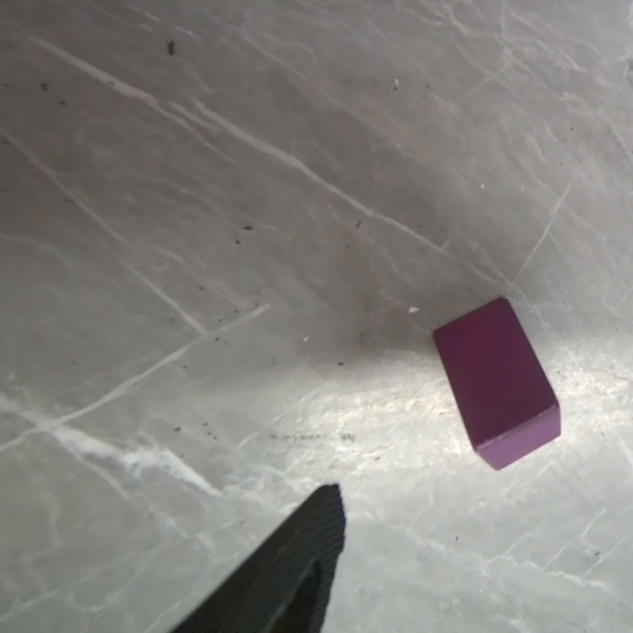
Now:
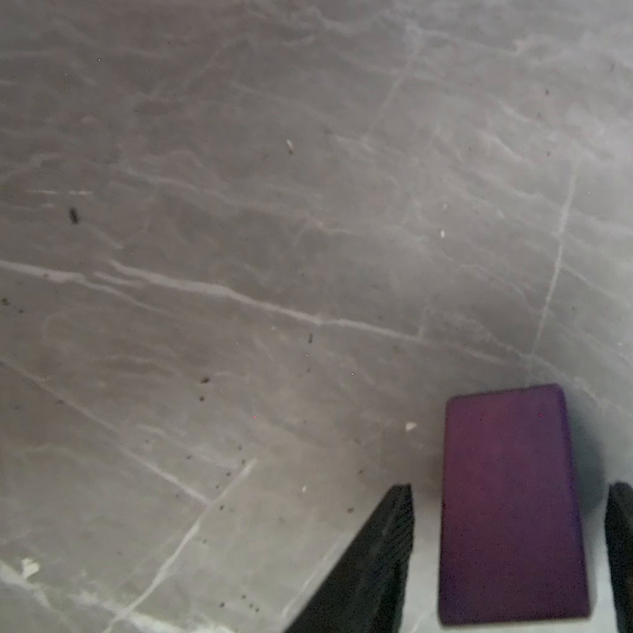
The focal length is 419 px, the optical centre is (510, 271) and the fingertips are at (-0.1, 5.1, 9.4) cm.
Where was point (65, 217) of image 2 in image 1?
[160, 44]
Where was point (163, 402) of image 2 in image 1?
[195, 234]
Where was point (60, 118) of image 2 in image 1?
out of view
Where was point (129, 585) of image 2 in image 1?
[70, 397]
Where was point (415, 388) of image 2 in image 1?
[426, 283]
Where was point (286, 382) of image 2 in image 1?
[323, 250]
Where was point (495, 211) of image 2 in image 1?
[519, 185]
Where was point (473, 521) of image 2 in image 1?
[472, 374]
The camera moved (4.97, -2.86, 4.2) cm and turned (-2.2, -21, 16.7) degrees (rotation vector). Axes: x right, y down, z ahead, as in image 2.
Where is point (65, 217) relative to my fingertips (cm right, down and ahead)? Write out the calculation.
In image 1: (160, 44)
Lens distortion: small
With the camera's turn undone = (160, 44) rotated by (2.2, 21, -16.7) degrees = (323, 143)
Disparity in x = 323 − 65 = 258 px
Pixels from centre = 323 − 510 = -187 px
Depth = (focal length × move right − pixels from centre × move ahead) ÷ disparity = (419 × 4.97 − (-187) × 4.2) ÷ 258 = (2082.43 − (-785.4)) ÷ 258 = 2867.83 ÷ 258 = 11.1 cm
Right of the camera = (x − centre x) × depth ÷ focal length = (65 − 510) × 11.1 ÷ 419 = -11.8 cm
Down from the camera = (y − centre y) × depth ÷ focal length = (217 − 271) × 11.1 ÷ 419 = -1.4 cm
From the fingertips = (right, down, depth) − fingertips = (-11.8, -1.4, 11.1) − (-0.1, 5.1, 9.4) = (-11.7, -6.5, 1.7) cm
Between the fingers? no
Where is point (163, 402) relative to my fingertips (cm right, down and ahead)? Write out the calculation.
In image 1: (195, 234)
Lens distortion: small
With the camera's turn undone = (195, 234) rotated by (2.2, 21, -16.7) degrees = (389, 282)
Disparity in x = 389 − 163 = 226 px
Pixels from centre = 389 − 510 = -121 px
Depth = (focal length × move right − pixels from centre × move ahead) ÷ disparity = (419 × 4.97 − (-121) × 4.2) ÷ 226 = (2082.43 − (-508.2)) ÷ 226 = 2590.63 ÷ 226 = 11.5 cm
Right of the camera ≈ -9.5 cm
Down from the camera ≈ 3.4 cm
From the fingertips = (right, down, depth) − fingertips = (-9.5, 3.4, 11.5) − (-0.1, 5.1, 9.4) = (-9.4, -1.7, 2.1) cm
Between the fingers? no
